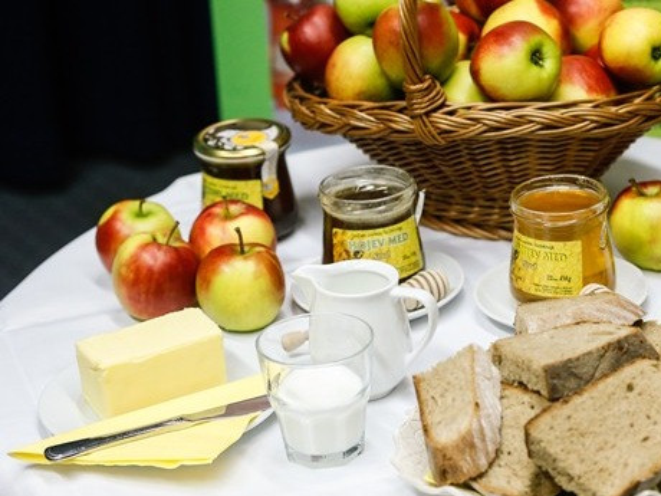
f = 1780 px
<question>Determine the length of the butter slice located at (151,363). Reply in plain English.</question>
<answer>The physical length of the butter slice located at (151,363) comes to roughly 0.11 m.</answer>
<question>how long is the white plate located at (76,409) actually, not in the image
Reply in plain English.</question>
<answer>At full length, the white plate located at (76,409) measures close to 0.16 m.</answer>
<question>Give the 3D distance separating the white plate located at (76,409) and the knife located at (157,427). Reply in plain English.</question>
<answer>In the real scene, the white plate located at (76,409) and the knife located at (157,427) are separated by 0.08 m, point to point.</answer>
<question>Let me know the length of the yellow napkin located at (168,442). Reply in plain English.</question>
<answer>Taking its longest dimension, the yellow napkin located at (168,442) measures about 0.18 m.</answer>
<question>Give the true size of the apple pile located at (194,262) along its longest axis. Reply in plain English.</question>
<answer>In real life, the apple pile located at (194,262) is about 0.15 m long.</answer>
